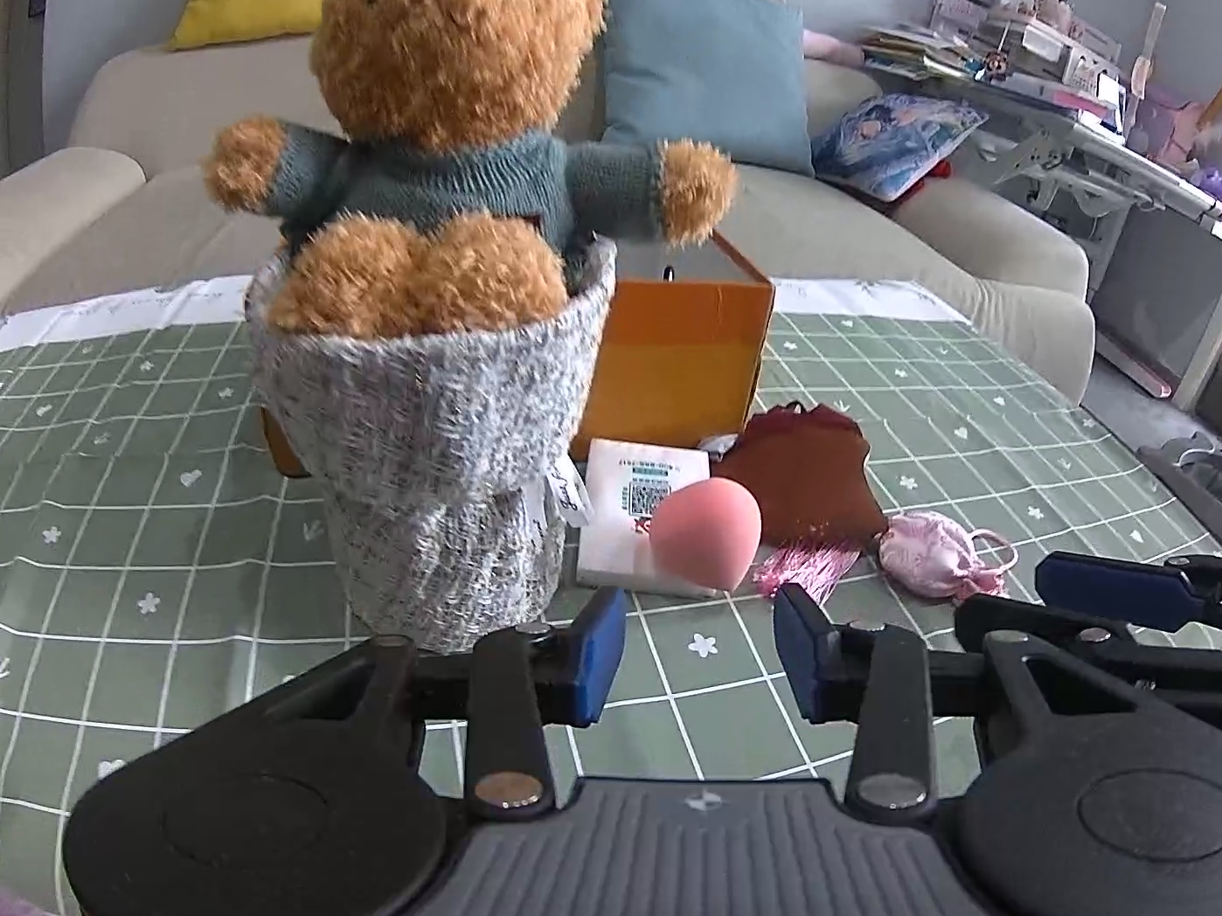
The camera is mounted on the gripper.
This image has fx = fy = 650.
Tap the pink ball on its side farthest from the pink patterned satin pouch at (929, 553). Does it scoot left or right as the camera sees it?
right
Which way should I push the pink ball to get it closer to the pink patterned satin pouch: left or right, from the camera's view?
right
